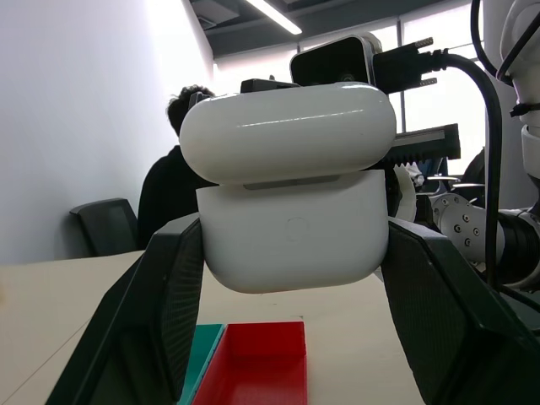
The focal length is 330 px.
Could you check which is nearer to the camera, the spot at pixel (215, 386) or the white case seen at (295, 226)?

white case seen at (295, 226)

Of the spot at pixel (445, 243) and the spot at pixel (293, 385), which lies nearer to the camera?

spot at pixel (445, 243)

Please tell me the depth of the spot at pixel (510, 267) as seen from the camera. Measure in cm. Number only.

26.0

